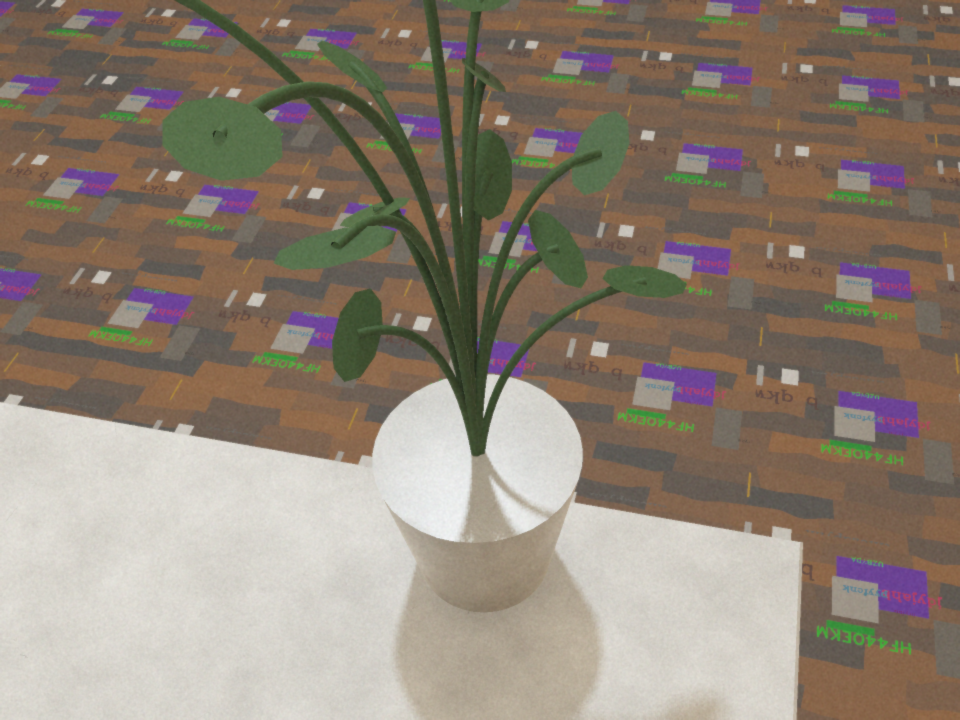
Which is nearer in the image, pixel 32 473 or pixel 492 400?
pixel 492 400

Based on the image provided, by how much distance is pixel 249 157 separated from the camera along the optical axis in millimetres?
230

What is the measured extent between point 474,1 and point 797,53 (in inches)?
92.26

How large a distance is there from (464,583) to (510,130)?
1936 millimetres

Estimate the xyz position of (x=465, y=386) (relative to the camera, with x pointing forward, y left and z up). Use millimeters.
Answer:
(454, 6, -12)

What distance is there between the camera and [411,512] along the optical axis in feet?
1.563

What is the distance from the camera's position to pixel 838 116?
231.3cm

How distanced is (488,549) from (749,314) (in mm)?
1524

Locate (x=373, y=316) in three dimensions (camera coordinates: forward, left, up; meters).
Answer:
(0.414, 0.043, 0.018)

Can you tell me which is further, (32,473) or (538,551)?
(32,473)

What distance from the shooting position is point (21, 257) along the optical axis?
82.95 inches

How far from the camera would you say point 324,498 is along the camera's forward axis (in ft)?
1.960

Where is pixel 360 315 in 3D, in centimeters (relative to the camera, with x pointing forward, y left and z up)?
(41.1, 4.8, 1.8)

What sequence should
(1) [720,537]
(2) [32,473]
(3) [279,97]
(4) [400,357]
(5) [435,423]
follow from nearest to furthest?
(3) [279,97]
(5) [435,423]
(1) [720,537]
(2) [32,473]
(4) [400,357]

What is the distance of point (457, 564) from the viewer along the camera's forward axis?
48.9 centimetres

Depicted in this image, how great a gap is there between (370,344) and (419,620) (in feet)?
0.640

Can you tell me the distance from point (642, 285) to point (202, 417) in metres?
1.470

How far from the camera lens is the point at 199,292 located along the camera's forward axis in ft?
6.594

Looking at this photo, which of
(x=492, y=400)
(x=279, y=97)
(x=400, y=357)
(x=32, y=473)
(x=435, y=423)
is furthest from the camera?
(x=400, y=357)

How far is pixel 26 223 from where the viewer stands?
2.183 meters

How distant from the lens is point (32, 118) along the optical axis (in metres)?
2.457

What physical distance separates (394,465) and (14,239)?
1.928m
